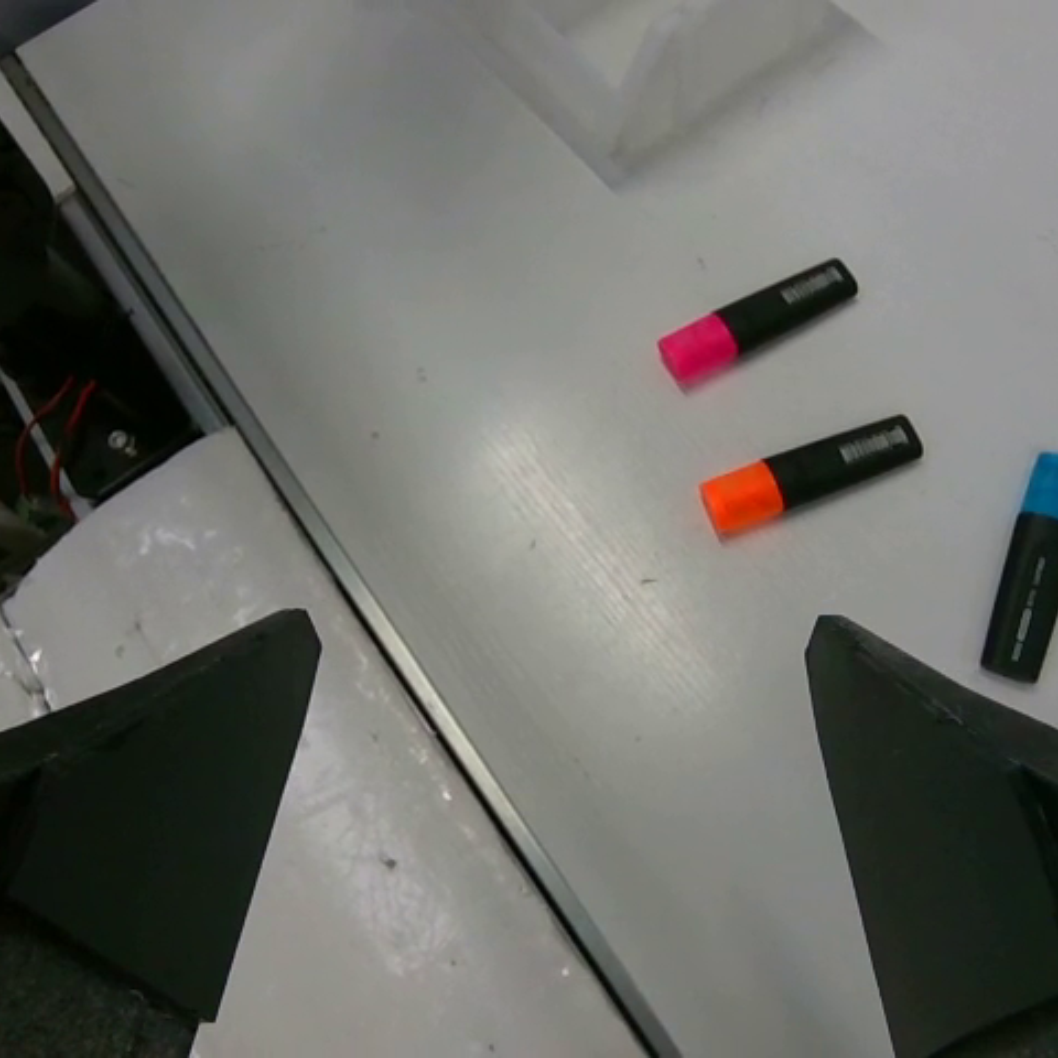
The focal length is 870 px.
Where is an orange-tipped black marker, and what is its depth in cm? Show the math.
Position in the image: (794, 479)
Edges: (708, 513), (915, 432)
Apparent span = √((915 − 708)² + (513 − 432)²) = 222 px
Actual span ≈ 10.5 cm
Distance = focal length × actual span ÷ apparent span = 870 × 10.5 ÷ 222 = 41.1 cm
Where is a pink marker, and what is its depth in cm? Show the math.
Position in the image: (770, 314)
Edges: (666, 367), (850, 275)
Apparent span = √((850 − 666)² + (367 − 275)²) = 206 px
Actual span ≈ 10.6 cm
Distance = focal length × actual span ÷ apparent span = 870 × 10.6 ÷ 206 = 44.8 cm
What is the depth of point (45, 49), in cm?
57.0
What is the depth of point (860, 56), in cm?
49.8
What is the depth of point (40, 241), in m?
0.393
